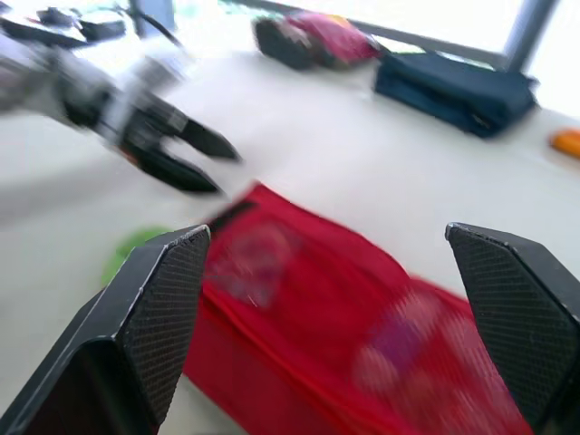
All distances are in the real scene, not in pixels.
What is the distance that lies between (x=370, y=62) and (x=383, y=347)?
23.45 inches

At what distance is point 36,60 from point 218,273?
23.2 centimetres

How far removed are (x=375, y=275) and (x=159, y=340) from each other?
0.239 meters

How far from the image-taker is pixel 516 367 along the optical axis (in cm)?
7.2

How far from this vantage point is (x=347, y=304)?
0.266m

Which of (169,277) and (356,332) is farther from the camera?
(356,332)

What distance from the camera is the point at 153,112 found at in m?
0.326

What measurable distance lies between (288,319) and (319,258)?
62 millimetres

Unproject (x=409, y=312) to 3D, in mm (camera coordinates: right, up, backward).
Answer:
(88, -71, -262)

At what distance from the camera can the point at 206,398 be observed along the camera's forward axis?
219 mm

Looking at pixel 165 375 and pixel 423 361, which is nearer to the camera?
pixel 165 375

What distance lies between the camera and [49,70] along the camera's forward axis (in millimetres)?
294

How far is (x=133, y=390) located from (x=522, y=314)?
0.245ft

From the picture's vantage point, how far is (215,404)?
0.216 meters

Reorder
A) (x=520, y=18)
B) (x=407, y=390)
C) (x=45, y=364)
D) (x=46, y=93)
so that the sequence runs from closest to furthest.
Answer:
(x=45, y=364) < (x=407, y=390) < (x=46, y=93) < (x=520, y=18)

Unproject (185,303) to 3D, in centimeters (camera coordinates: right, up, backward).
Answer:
(-2.4, -2.0, -8.1)

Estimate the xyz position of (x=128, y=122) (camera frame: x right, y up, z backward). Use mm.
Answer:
(-137, 79, -296)

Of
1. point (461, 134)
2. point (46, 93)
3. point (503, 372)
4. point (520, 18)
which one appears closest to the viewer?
point (503, 372)

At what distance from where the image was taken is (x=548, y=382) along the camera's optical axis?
0.063 metres

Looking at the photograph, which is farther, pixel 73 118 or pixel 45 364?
pixel 73 118

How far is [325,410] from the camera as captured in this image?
0.209 metres

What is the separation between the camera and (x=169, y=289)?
0.072 metres

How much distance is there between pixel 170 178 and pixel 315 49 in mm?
434
